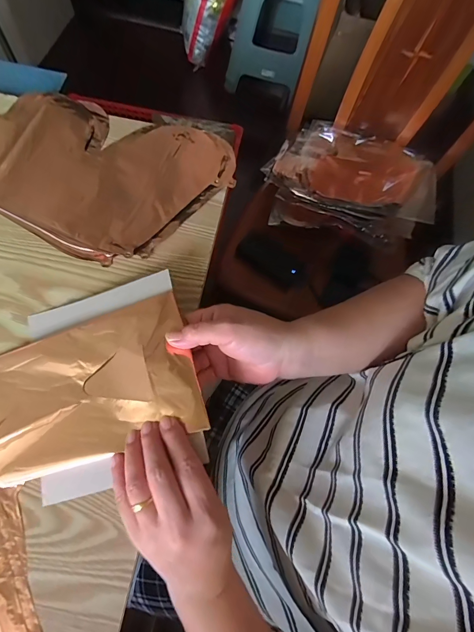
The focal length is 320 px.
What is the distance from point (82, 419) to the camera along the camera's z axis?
0.28 meters

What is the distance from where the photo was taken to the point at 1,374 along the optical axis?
11.65 inches

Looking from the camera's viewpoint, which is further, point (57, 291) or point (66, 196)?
point (66, 196)

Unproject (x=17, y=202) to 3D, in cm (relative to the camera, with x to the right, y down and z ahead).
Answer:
(-27.4, -13.9, 38.1)

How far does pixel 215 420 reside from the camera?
1.672ft

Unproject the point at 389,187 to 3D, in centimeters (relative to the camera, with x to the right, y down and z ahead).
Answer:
(32.8, -27.9, 80.8)

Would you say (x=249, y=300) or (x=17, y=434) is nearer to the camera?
(x=17, y=434)

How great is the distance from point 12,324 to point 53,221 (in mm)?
136

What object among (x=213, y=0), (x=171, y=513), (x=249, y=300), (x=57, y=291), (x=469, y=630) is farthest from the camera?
(x=213, y=0)

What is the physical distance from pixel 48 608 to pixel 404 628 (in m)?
0.27

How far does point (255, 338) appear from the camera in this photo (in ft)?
0.93

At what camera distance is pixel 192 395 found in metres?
0.27

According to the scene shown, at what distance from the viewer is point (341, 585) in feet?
0.73

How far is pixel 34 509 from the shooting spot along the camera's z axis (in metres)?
0.26

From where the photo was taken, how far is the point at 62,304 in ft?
1.12

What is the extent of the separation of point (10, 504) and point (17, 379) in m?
0.12

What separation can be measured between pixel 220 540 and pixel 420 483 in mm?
138

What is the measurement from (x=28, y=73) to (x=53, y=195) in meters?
0.28

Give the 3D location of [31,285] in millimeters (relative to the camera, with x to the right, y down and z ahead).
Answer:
(-237, -34, 347)

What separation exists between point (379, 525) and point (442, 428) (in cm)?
7.5

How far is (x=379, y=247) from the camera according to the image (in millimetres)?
783

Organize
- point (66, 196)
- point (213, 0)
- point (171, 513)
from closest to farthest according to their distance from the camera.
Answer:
1. point (171, 513)
2. point (66, 196)
3. point (213, 0)

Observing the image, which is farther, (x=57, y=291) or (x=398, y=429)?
(x=57, y=291)
